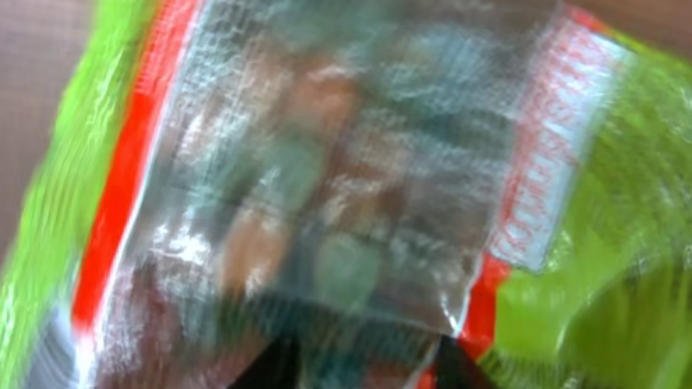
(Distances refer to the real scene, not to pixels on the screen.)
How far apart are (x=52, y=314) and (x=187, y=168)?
52 mm

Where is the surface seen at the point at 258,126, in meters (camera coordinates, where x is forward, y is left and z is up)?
(0.114, 0.022, 0.017)

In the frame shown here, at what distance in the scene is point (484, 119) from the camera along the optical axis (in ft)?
0.373

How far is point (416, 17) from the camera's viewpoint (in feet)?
0.357

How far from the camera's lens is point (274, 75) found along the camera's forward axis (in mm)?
112

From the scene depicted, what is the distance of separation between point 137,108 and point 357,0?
59 mm

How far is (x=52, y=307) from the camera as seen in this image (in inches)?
4.66

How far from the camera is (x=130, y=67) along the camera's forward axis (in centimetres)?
10.9

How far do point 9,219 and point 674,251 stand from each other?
0.587 feet

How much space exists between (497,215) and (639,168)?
42 mm

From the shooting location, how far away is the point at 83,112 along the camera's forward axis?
112mm

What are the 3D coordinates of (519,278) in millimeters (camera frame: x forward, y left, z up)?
(120, -47, -23)

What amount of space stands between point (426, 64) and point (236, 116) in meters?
0.049

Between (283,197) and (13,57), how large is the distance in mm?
73

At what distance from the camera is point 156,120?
112mm

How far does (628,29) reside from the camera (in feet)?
0.367

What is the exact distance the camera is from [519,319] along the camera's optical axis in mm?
121

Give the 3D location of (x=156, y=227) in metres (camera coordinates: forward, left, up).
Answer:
(0.115, 0.047, -0.008)
